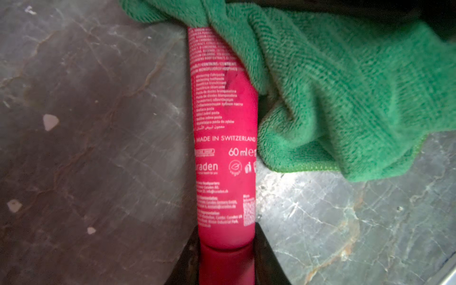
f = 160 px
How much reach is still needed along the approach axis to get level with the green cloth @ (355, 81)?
0.7 cm in the pointing direction.
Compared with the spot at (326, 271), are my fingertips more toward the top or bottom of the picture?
The fingertips are nearer the top of the picture than the spot at (326, 271).
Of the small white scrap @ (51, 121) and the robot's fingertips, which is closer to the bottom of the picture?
The robot's fingertips are closer to the bottom edge than the small white scrap @ (51, 121).
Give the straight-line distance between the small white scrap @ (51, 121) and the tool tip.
The fingertips are 11.9 cm from the small white scrap @ (51, 121).
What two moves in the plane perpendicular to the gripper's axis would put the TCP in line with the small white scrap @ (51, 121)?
To center the small white scrap @ (51, 121) on the tool axis, the gripper moves 10.2 cm left and 5.6 cm up.
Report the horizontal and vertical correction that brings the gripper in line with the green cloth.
5.3 cm right and 7.9 cm up to line up with the green cloth.
